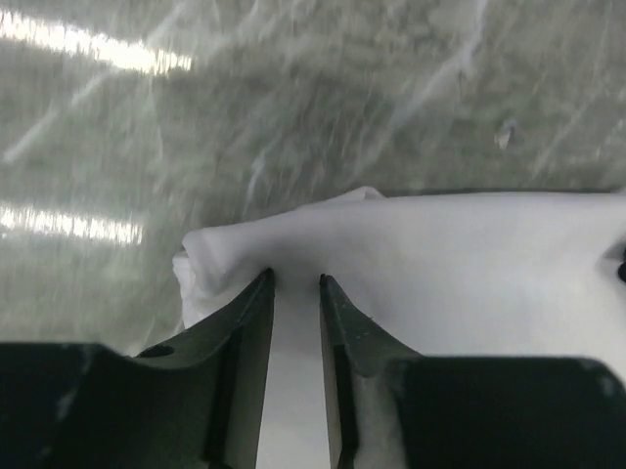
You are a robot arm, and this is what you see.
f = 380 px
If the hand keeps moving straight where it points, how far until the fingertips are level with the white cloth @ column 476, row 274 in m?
Close to 0.015 meters.
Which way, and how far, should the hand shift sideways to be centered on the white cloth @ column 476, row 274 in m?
Approximately 0.079 meters right.
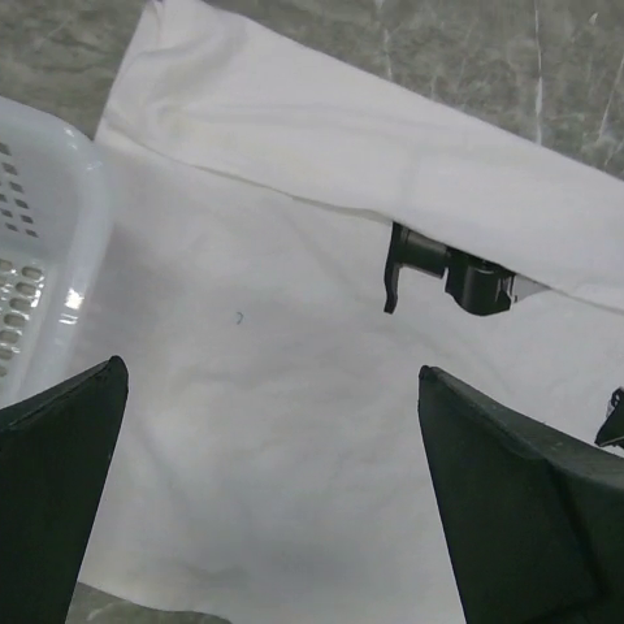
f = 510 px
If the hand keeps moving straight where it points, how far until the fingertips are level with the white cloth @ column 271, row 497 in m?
Close to 0.028 meters.
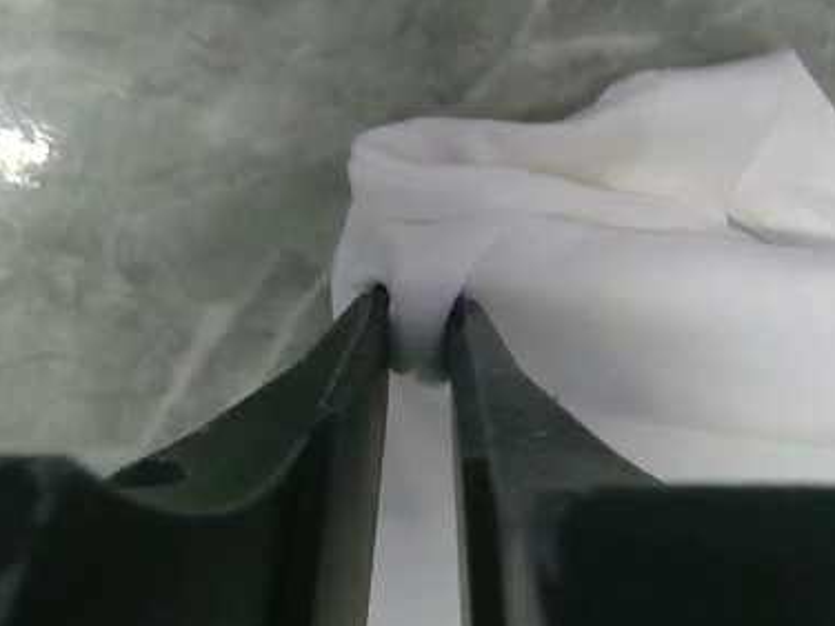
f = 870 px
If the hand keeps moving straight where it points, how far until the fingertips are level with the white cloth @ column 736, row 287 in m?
Close to 0.019 meters.
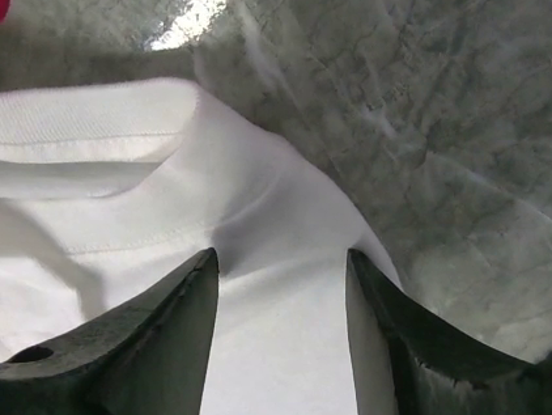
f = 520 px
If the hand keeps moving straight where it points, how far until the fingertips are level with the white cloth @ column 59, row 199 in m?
Close to 0.020 meters.
